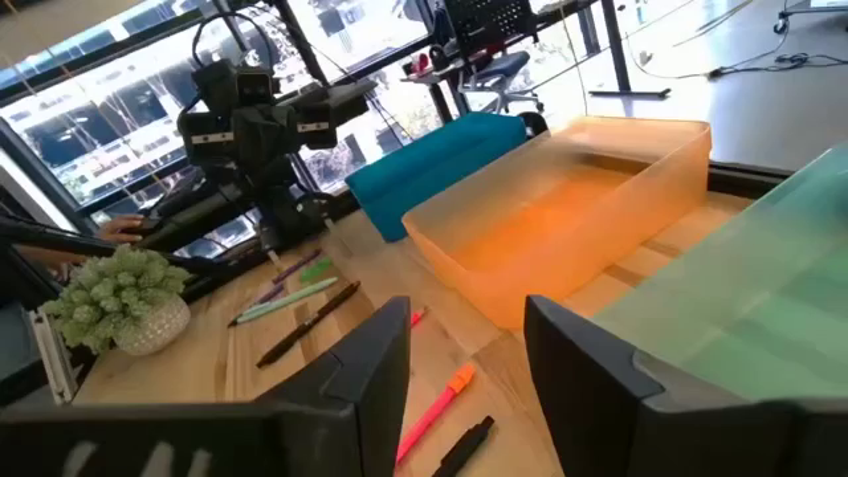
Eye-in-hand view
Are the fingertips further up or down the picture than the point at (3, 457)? Up
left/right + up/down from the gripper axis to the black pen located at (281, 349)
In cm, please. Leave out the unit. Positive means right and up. -17.6, -21.9
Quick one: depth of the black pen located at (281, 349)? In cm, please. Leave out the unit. 46.5
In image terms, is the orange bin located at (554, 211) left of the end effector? Nope
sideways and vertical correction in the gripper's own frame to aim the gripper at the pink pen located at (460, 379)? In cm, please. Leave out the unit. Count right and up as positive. 1.0, -15.8
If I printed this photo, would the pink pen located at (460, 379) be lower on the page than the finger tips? Yep
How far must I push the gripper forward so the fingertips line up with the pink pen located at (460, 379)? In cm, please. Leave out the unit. 17.2
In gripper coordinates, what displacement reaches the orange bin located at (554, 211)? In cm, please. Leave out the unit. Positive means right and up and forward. 12.8, -8.7, 37.6
